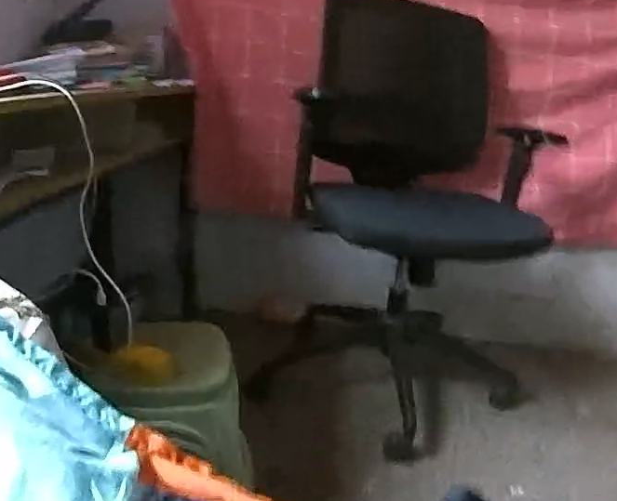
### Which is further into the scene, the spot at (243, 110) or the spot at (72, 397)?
The spot at (243, 110)

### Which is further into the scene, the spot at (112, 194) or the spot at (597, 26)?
The spot at (112, 194)

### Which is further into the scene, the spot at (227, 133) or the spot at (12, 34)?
The spot at (227, 133)

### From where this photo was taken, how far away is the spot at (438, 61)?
1.39 m

